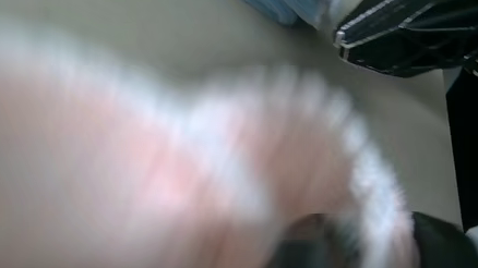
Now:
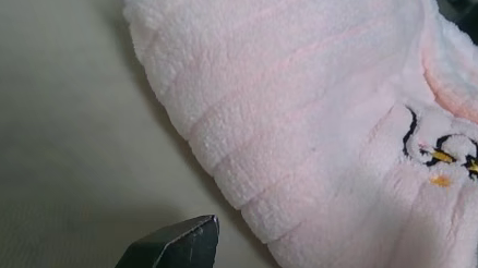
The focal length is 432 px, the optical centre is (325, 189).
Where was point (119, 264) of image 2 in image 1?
on the gripper
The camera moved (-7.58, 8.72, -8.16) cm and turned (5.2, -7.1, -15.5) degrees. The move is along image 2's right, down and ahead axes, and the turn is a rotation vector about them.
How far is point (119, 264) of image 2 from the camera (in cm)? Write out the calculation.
Same point in image 1: it moves with the camera, so can't triangulate
Depth ≈ 7.1 cm
